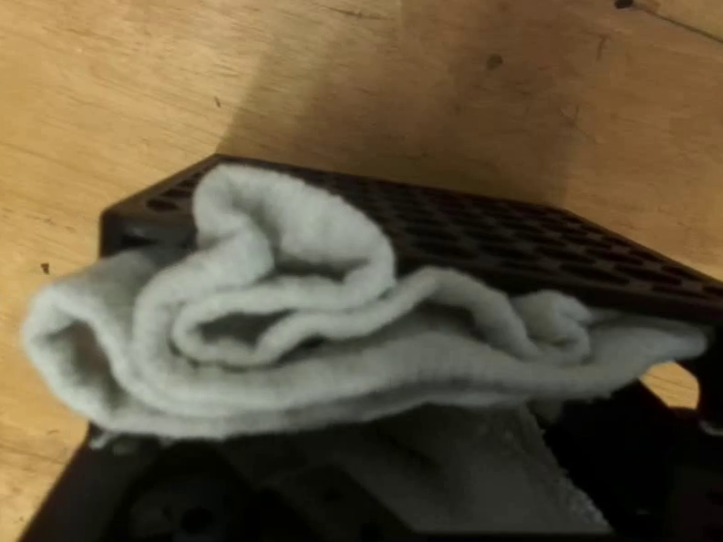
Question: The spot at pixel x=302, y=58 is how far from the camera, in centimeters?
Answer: Roughly 24.2 cm from the viewpoint.

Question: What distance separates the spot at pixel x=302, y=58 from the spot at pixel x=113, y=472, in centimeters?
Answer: approx 17.8 cm

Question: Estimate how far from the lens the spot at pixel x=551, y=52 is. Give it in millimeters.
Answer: 246 mm or so.

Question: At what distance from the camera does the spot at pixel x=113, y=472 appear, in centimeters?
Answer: The spot at pixel x=113, y=472 sits about 10.2 cm away.

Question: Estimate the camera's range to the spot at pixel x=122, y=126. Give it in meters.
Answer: Roughly 0.245 m.

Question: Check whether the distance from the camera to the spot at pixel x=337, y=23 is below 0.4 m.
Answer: Yes.

